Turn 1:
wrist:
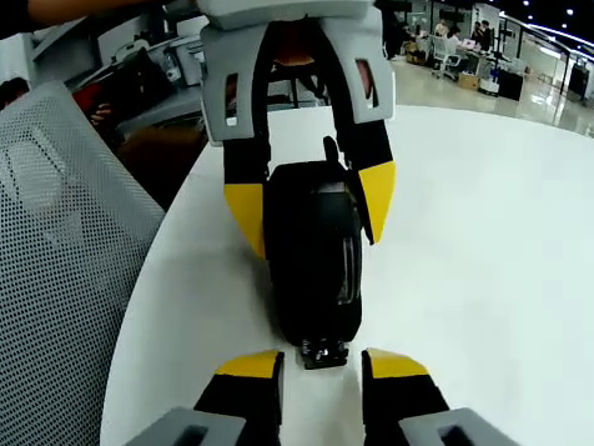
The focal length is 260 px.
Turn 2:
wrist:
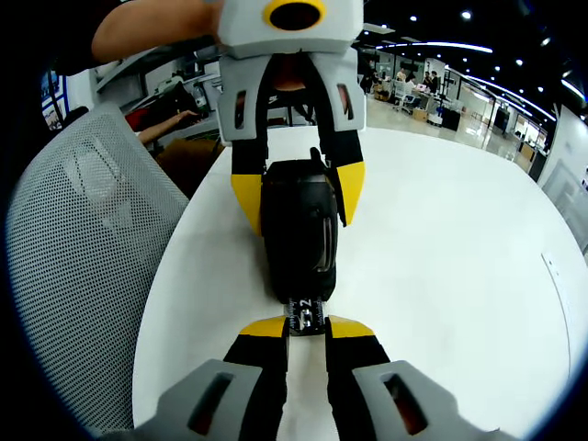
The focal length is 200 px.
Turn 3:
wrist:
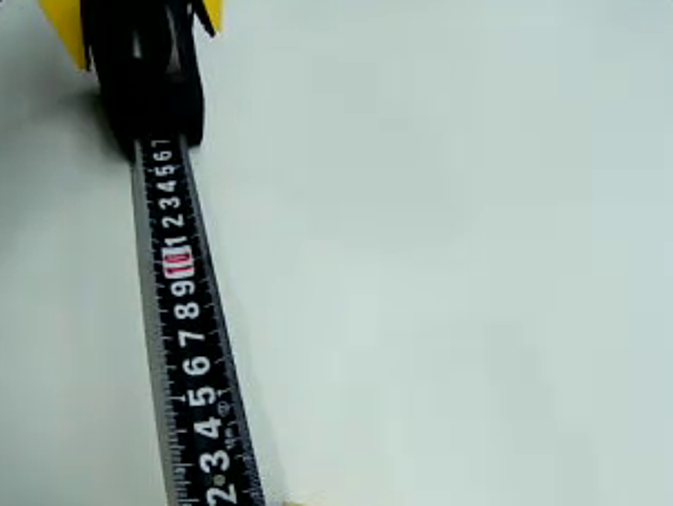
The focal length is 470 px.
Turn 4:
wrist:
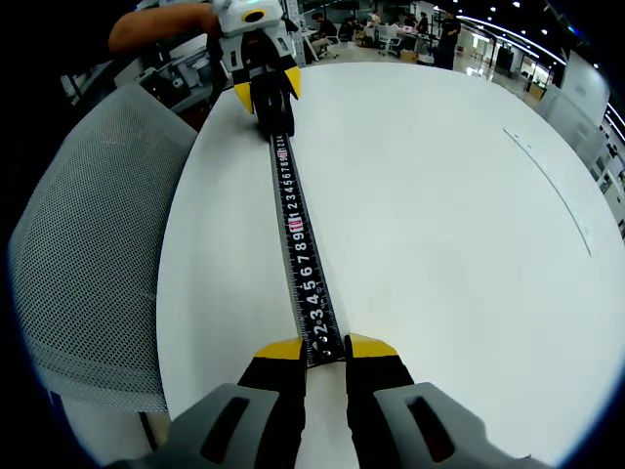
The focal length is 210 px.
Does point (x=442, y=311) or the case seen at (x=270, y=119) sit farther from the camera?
The case seen at (x=270, y=119)
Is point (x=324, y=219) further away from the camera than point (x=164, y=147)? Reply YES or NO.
NO
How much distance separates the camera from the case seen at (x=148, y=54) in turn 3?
16.8 cm
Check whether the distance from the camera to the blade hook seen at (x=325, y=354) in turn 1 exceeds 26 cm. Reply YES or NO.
NO
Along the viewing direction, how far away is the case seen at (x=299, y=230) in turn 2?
10.8 cm
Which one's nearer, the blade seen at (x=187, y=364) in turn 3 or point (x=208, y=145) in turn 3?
The blade seen at (x=187, y=364) in turn 3
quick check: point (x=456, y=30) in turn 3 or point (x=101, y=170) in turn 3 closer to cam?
Point (x=101, y=170) in turn 3
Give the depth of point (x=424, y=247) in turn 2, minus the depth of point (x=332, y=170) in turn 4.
-3.2 cm
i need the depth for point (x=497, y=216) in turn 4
15.9 cm
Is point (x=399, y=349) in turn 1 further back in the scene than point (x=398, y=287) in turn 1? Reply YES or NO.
NO
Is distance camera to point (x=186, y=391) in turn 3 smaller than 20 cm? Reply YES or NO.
YES
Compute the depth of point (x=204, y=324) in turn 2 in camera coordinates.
12.7 cm
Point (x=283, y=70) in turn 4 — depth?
20.2 cm
